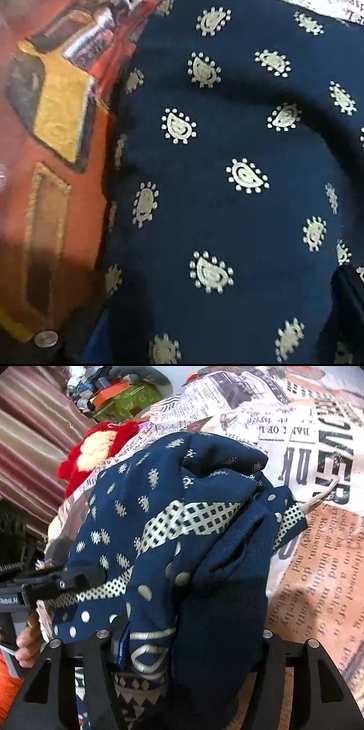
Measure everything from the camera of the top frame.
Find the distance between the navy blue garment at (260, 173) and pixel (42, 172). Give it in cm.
About 6.9 cm.
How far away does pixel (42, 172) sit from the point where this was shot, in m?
About 0.104 m.
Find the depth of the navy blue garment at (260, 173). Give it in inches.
About 3.5 in.
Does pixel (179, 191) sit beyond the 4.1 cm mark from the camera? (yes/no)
Yes.
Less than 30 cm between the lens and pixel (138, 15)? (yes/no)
Yes.
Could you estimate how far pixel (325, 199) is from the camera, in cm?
About 9.6 cm.
